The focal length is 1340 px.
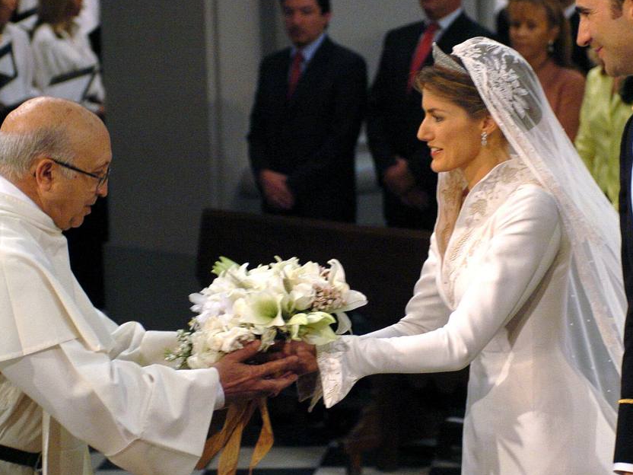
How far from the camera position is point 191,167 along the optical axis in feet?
26.1

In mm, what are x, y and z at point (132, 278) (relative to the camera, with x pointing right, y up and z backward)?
(-1143, -253, -8389)

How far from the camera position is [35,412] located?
9.67 feet

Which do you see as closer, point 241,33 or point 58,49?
point 241,33

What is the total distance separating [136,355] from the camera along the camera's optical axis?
11.1 ft

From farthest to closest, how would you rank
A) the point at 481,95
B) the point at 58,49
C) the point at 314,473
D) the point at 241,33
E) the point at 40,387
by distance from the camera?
1. the point at 58,49
2. the point at 241,33
3. the point at 314,473
4. the point at 481,95
5. the point at 40,387

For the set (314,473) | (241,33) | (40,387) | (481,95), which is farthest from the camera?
(241,33)

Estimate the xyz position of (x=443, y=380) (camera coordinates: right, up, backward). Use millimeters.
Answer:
(548, -618, -5793)

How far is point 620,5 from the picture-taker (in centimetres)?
237

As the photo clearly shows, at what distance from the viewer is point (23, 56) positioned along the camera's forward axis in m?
9.85

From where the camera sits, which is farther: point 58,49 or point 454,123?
point 58,49

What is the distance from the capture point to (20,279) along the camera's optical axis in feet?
9.12

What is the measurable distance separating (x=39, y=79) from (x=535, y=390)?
24.8 feet

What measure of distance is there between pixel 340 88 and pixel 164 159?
1768mm

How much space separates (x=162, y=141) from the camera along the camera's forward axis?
8167mm

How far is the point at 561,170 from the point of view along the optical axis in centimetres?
324

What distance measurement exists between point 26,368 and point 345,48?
444 centimetres

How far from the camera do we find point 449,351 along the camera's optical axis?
301 cm

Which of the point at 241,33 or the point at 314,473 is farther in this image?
the point at 241,33

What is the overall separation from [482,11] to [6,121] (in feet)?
19.2

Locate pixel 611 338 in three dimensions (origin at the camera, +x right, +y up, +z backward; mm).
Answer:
(710, -243, -3212)

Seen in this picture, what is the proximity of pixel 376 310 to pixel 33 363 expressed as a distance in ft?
11.0

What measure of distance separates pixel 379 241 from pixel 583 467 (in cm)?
298
